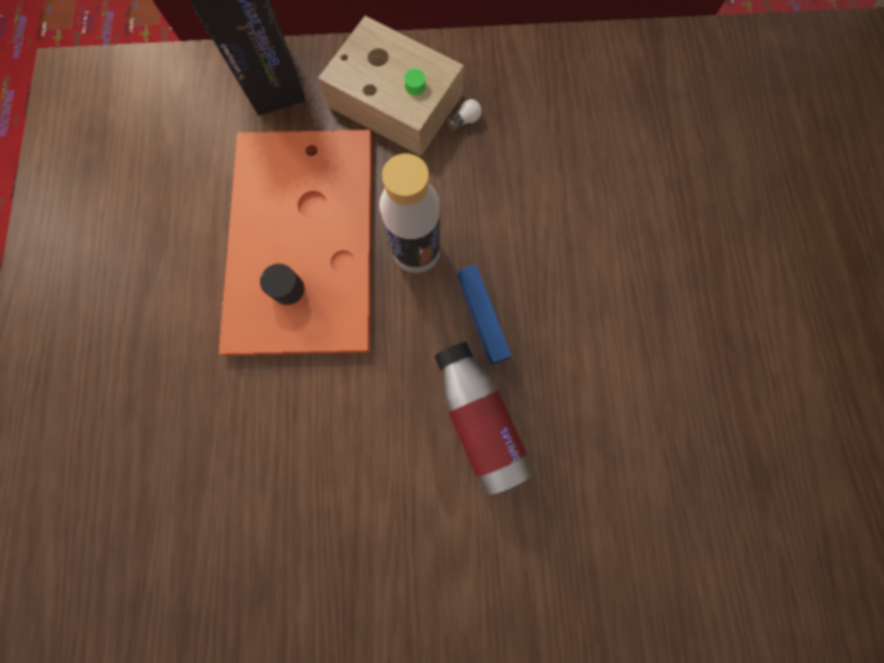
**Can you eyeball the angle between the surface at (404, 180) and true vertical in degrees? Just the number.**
90

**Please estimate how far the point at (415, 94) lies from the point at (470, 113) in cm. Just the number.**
5.7

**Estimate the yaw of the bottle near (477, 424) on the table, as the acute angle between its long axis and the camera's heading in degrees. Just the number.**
24

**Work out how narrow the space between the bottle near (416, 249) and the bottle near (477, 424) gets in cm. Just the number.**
8.0

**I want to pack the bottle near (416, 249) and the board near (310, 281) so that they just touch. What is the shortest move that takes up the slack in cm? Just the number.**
2.1

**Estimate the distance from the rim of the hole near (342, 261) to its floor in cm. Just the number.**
0.3

